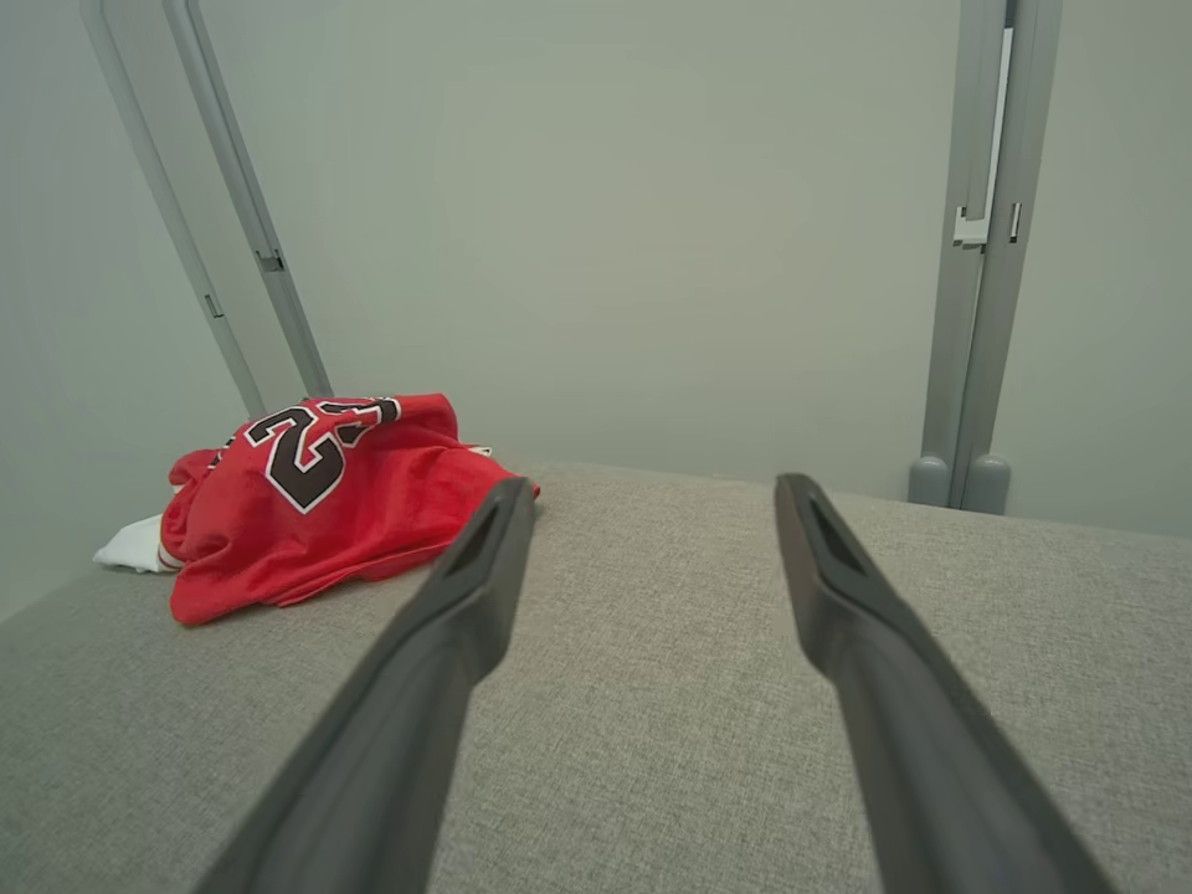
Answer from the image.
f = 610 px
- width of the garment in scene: 10.6cm
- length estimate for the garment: 20.4cm
